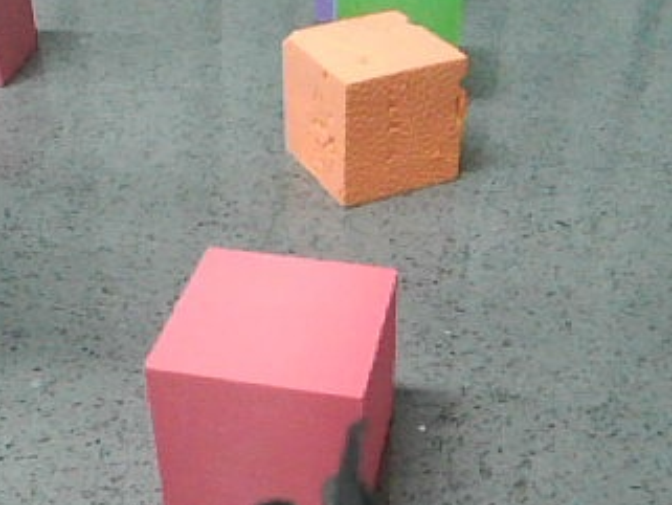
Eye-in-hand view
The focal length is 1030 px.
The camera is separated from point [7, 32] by 22.3 in.
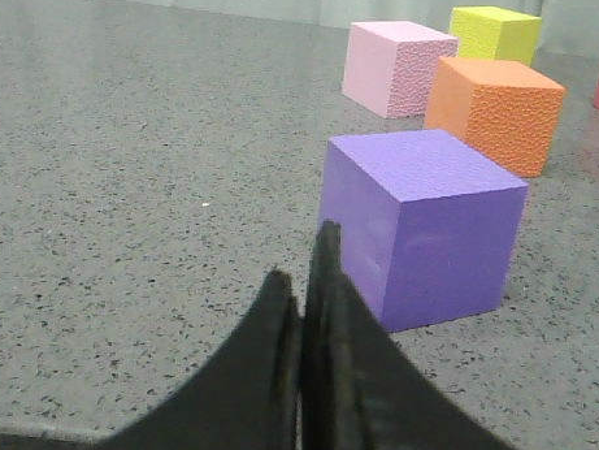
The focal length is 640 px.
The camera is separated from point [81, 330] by 9.4 in.
